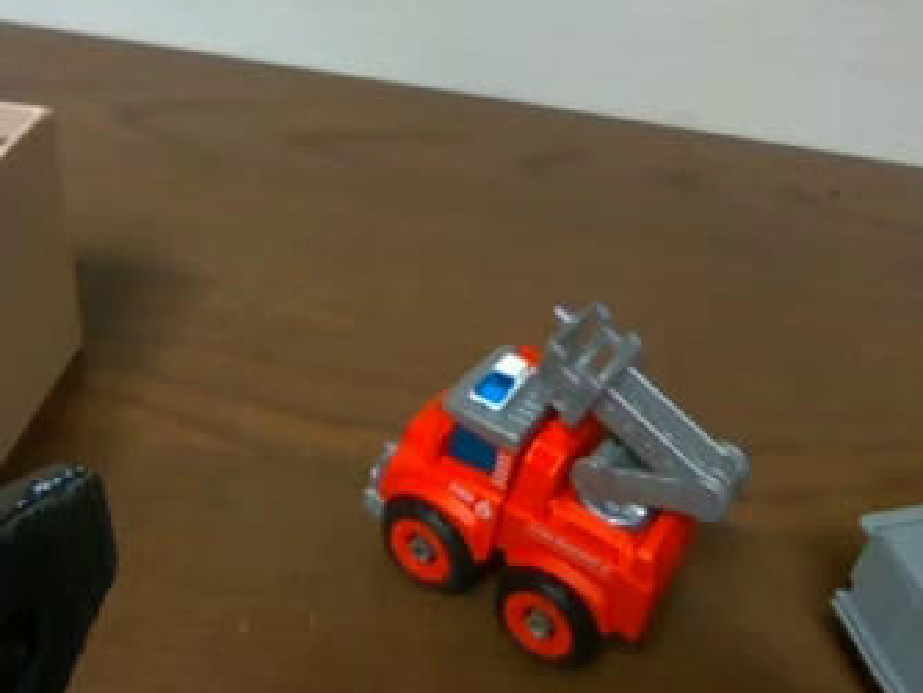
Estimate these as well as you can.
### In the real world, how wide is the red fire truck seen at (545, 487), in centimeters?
8.1 centimeters

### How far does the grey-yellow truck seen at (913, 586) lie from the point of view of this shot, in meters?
0.236 meters

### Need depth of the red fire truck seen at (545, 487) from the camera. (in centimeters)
25.3 centimeters

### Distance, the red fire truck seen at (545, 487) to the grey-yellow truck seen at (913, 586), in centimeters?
10.1 centimeters

